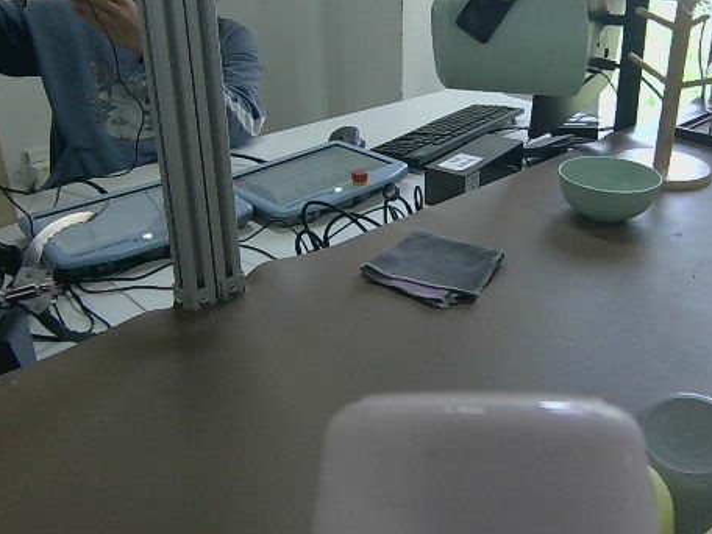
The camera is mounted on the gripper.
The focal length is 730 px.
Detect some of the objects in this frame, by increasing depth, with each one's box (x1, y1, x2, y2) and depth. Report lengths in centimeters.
gray folded cloth: [361, 230, 504, 308]; 80.5 cm
green bowl: [559, 156, 662, 222]; 100.9 cm
blue gray tablet device: [19, 183, 253, 283]; 108.3 cm
black box: [425, 134, 523, 205]; 127.9 cm
blue gray tablet device: [234, 141, 408, 220]; 130.7 cm
black keyboard: [373, 105, 523, 169]; 145.7 cm
black computer mouse: [329, 125, 365, 147]; 151.5 cm

